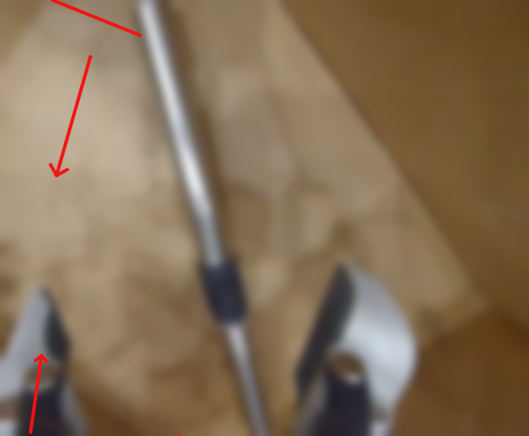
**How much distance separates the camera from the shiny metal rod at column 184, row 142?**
About 15.3 cm.

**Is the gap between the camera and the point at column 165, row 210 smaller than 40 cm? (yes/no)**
Yes.

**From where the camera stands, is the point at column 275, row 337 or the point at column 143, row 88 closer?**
The point at column 143, row 88.

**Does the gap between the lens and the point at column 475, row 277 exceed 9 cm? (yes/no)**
Yes.

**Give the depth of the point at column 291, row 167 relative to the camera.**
About 17.6 cm.

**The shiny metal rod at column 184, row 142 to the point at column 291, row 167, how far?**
About 5.5 cm.

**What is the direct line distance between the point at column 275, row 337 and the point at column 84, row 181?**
About 14.0 cm.

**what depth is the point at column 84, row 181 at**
About 15.8 cm.

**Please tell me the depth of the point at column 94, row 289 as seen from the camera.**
About 17.3 cm.

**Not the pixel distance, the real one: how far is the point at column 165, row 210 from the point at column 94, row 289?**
About 6.2 cm.

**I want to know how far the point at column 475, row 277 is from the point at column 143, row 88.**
About 20.1 cm.

